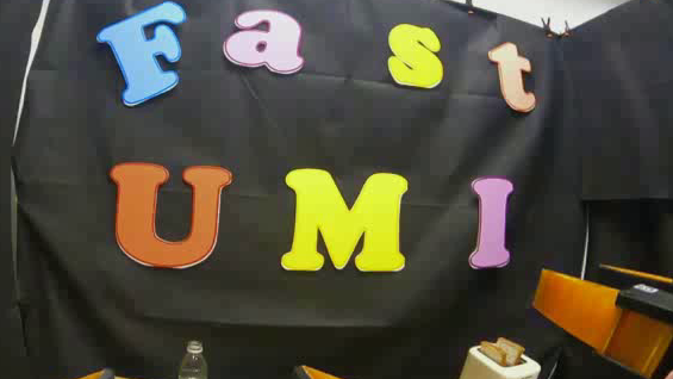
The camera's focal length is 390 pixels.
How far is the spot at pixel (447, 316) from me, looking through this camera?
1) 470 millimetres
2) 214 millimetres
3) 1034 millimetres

3

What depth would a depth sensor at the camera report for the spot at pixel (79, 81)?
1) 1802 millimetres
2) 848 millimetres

2

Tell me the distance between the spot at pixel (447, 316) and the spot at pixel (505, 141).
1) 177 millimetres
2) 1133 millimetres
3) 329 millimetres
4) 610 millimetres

4

